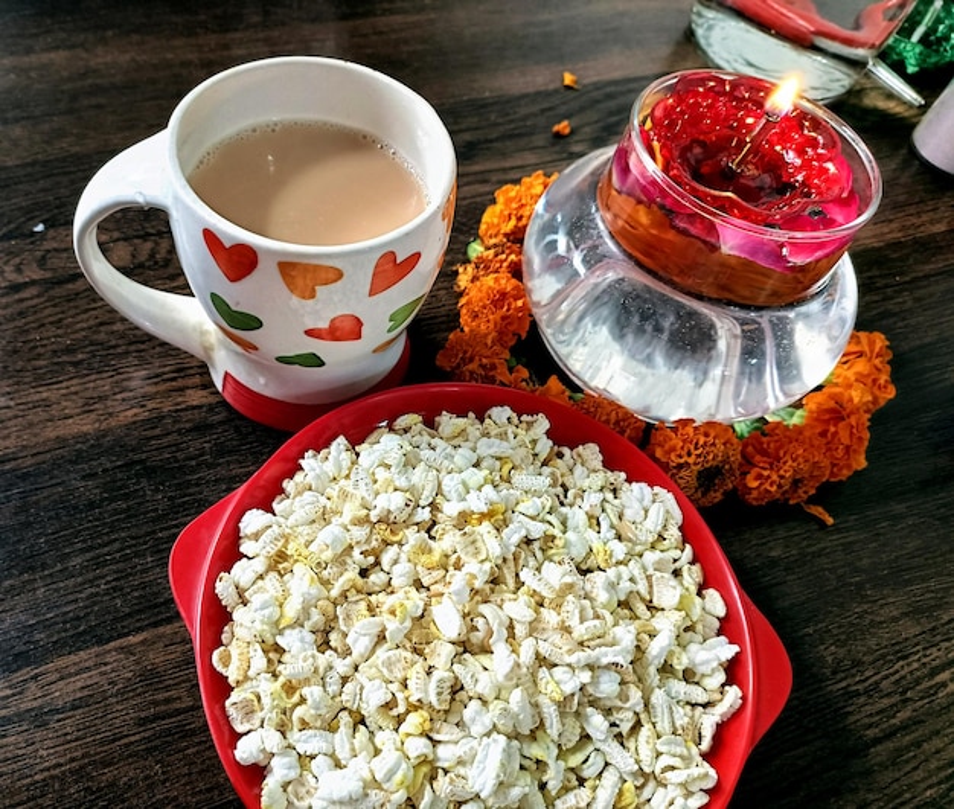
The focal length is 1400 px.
Could a parallel gripper set to 0.2 m close around the glass candle holder located at column 704, row 250? Reply YES or NO.
YES
In the real world, how wide is the mug handle located at column 107, row 279, in m? Roughly is fine.
0.03 m
Please report the distance between the lens and the glass candle holder located at column 704, row 250. Use m. Roughly is fine.
I'd say 0.46 m.
what is distance of the bowl handle located at column 767, row 671 to the camera
Use m. Roughly is fine.
I'd say 0.44 m.
How far back from the lens is the mug handle located at column 107, row 279, in m? Roughly is fine.
The mug handle located at column 107, row 279 sits about 0.45 m away.
Let me know the depth of the orange marigold flower located at column 697, row 457. Use m. Roughly is fine.
0.48 m, roughly.
